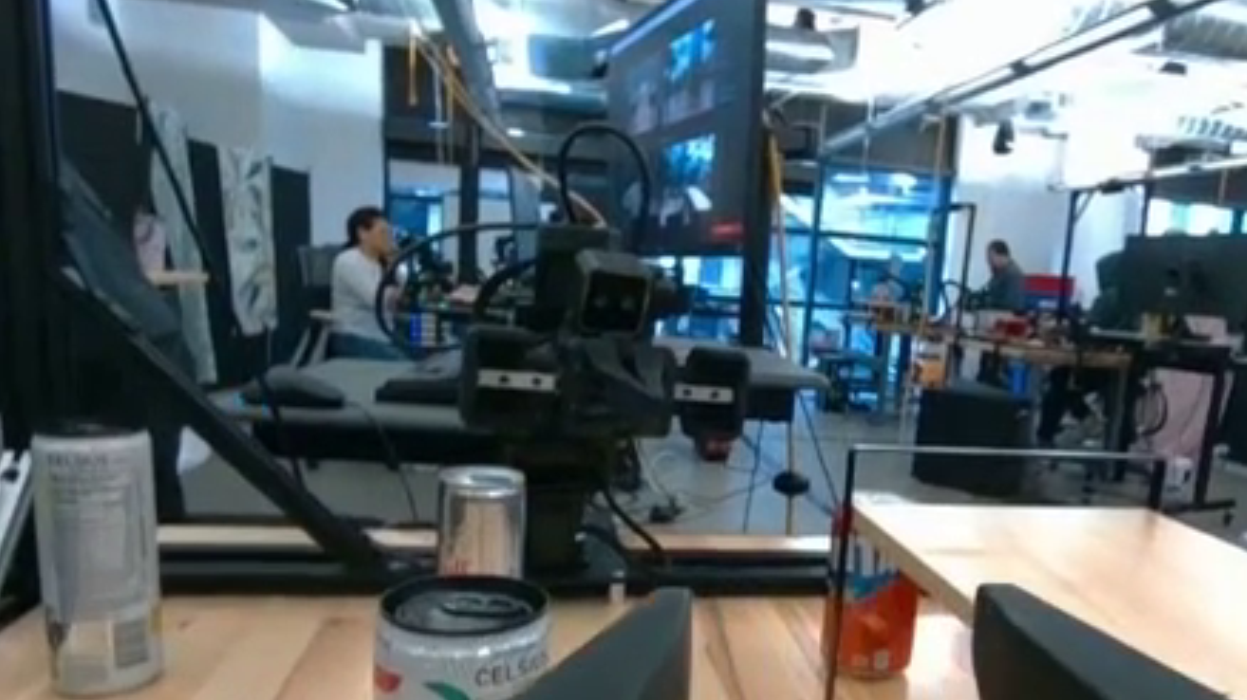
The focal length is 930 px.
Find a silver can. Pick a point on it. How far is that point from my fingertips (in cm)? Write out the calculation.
Where the fingertips would meet: at (847, 621), depth ~ 10.9 cm
Silver can: at (89, 459), depth ~ 50.5 cm
Ahead = object depth - fingertip depth = 50.5 - 10.9 = 39.6 cm
Right of the fingertips ~ -37.8 cm
Down from the fingertips ~ -2.1 cm
Distance = sqrt(ahead**2 + right**2 + down**2) = sqrt(39.6**2 + (-37.8)**2 + (-2.1)**2) = 54.8 cm
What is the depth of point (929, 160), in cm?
513.0
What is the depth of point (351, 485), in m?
1.177
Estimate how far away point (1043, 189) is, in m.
5.155
